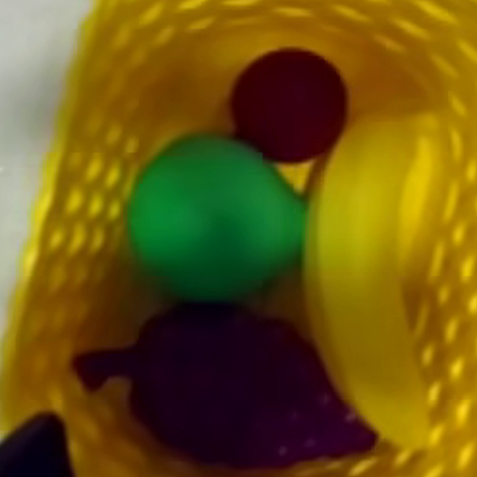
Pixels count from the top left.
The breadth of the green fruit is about 6.0 centimetres.
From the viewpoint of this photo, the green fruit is 26.2 centimetres away.
